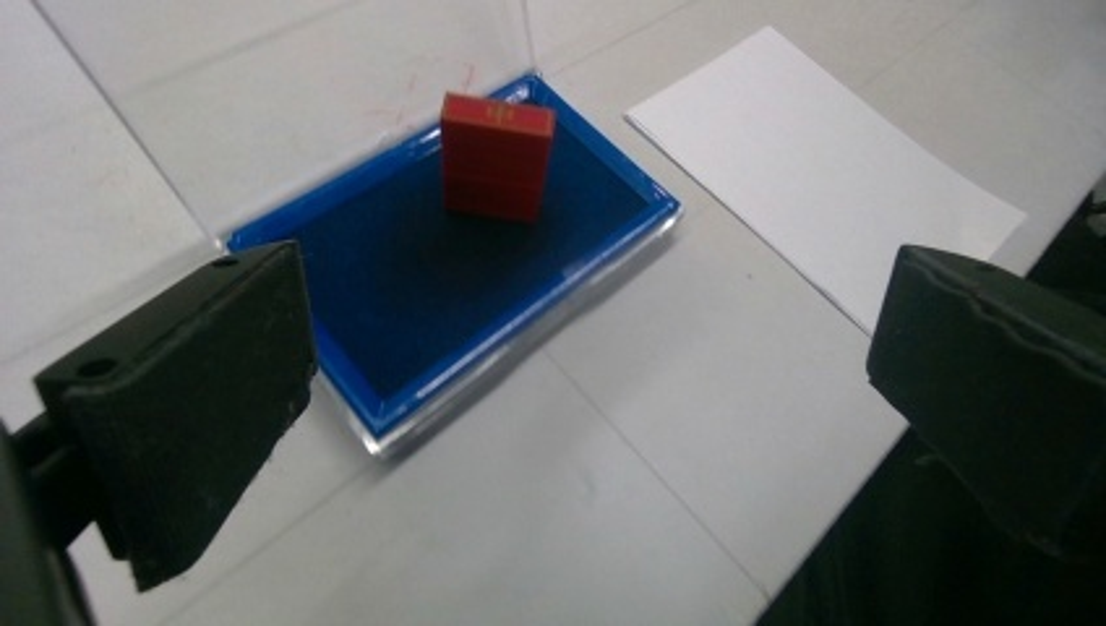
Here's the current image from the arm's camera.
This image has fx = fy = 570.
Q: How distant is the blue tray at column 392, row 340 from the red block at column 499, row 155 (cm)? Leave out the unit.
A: 6.4
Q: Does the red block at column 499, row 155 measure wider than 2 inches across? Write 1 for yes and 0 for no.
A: 0
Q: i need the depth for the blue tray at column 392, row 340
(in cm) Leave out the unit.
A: 17.1
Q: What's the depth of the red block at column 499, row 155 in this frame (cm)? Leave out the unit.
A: 16.8
